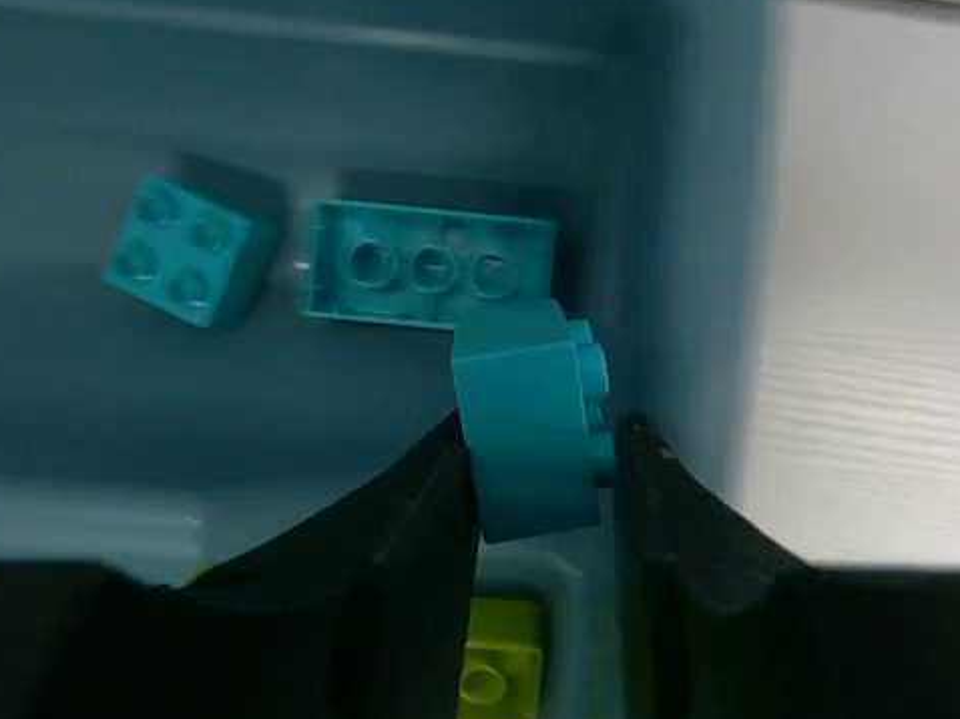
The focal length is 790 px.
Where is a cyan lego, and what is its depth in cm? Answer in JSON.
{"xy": [191, 256], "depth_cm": 20.1}
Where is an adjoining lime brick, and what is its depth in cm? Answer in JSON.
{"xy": [499, 687], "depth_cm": 20.8}
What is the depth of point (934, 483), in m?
0.245
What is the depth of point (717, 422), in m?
0.146
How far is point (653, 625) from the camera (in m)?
0.061
